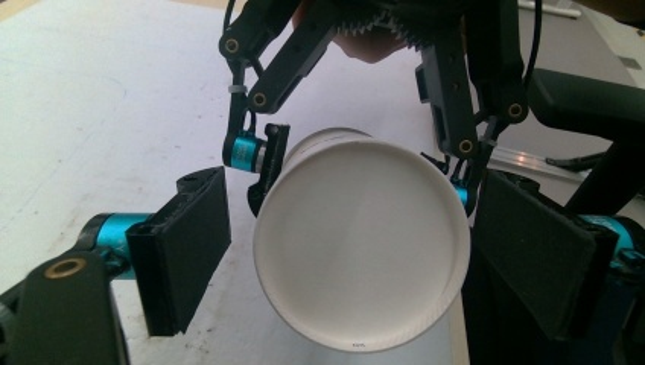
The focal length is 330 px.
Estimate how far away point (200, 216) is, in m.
0.085
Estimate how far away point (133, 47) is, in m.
0.374
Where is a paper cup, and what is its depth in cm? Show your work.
Position in the image: (361, 239)
Opposite edges: (315, 339), (409, 151)
Span in the image = √((409 − 315)² + (339 − 151)²) = 210 px
Actual span ≈ 5.2 cm
Distance from the camera = focal length × actual span / span in the image = 330 × 5.2 / 210 = 8.2 cm
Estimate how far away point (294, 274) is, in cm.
8.2
